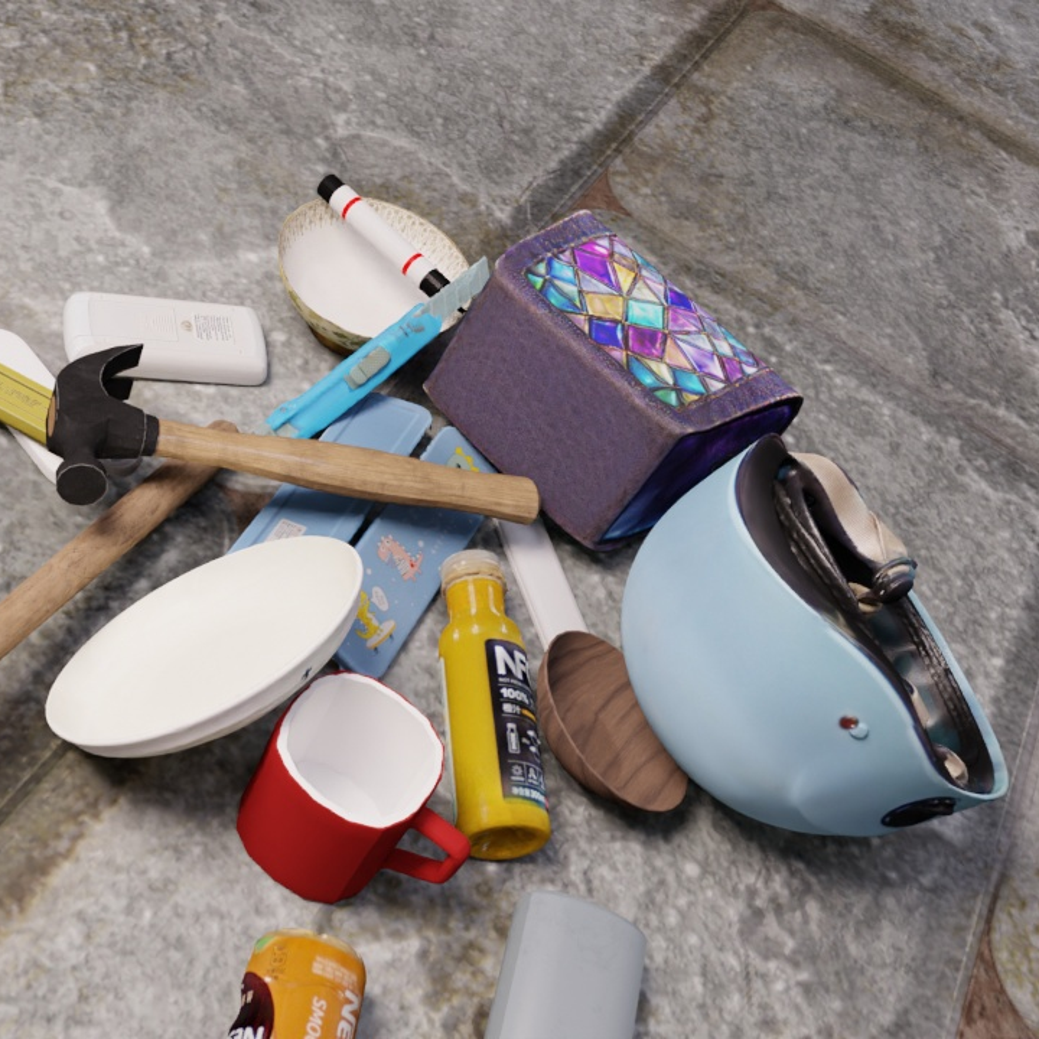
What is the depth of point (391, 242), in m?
0.914
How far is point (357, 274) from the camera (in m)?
0.918
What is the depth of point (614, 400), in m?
0.859
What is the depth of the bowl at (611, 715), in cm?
78.4
